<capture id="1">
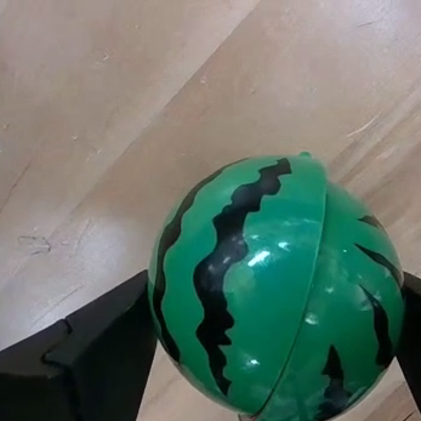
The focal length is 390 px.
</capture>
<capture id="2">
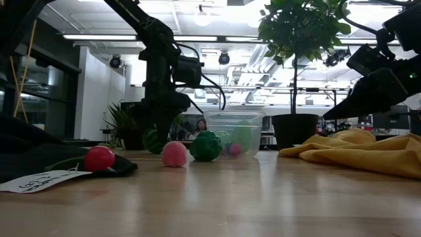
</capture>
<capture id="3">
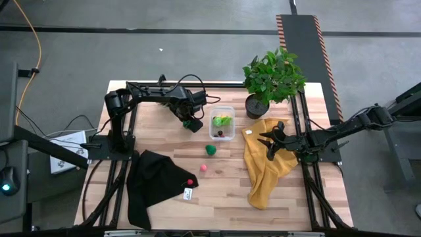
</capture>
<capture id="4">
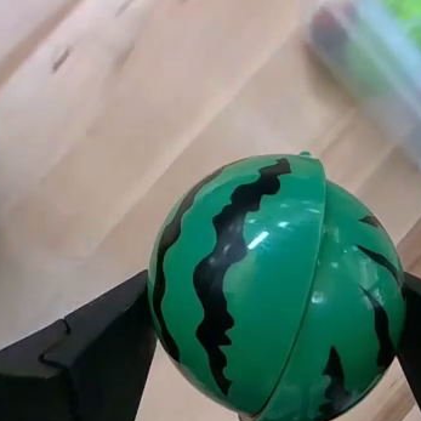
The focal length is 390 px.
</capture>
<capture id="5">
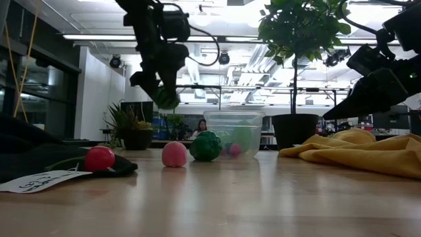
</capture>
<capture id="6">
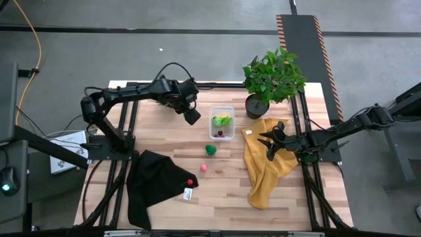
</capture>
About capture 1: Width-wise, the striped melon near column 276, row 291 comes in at 5.7 centimetres.
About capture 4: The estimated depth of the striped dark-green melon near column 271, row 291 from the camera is 7.4 centimetres.
